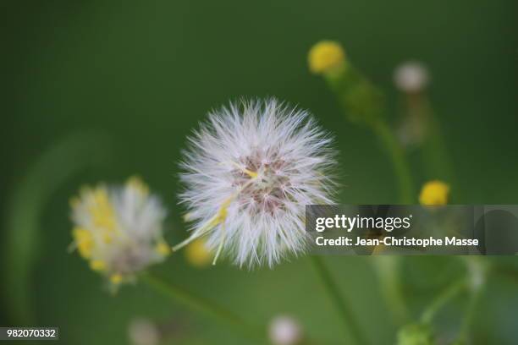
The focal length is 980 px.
Judging by the image, how wide do you think the yellow flower at pixel <118, 229> is?

My estimate is 0.013 meters.

Give your best guess for how wide the white feathery seed at pixel <256, 180> is.

My estimate is 0.018 meters.

